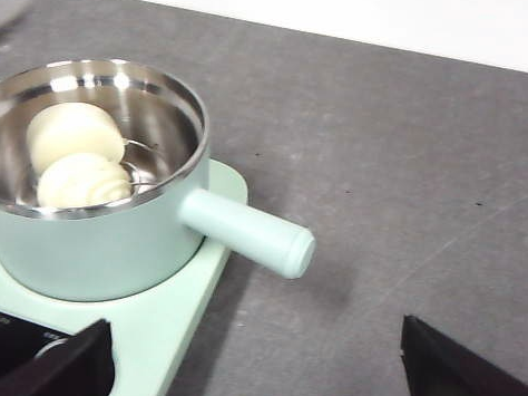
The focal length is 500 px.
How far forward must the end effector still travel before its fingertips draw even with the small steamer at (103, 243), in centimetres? 16.1 centimetres
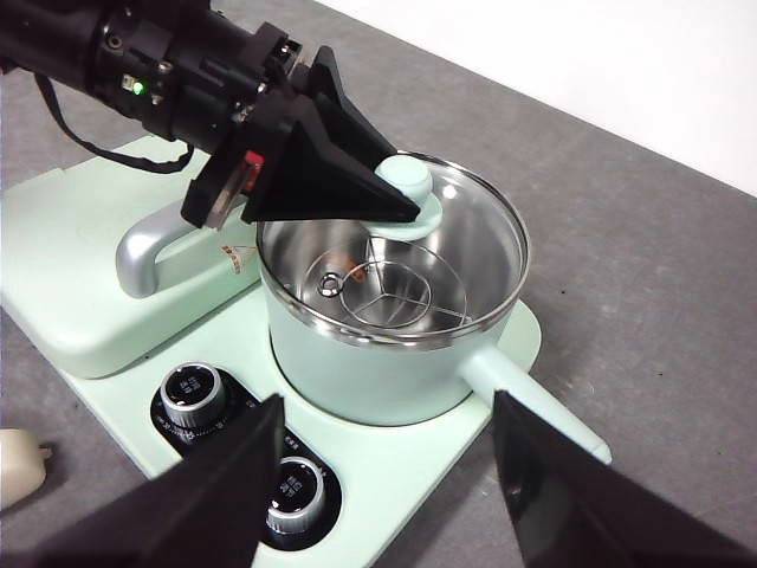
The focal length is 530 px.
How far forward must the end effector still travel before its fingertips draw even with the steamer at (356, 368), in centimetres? 13.8 centimetres
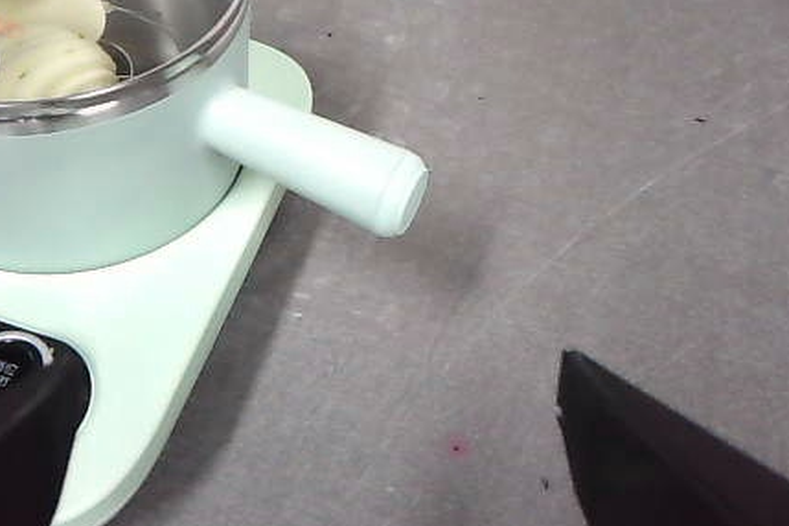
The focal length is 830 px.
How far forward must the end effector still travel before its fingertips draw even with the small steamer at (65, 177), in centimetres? 16.4 centimetres
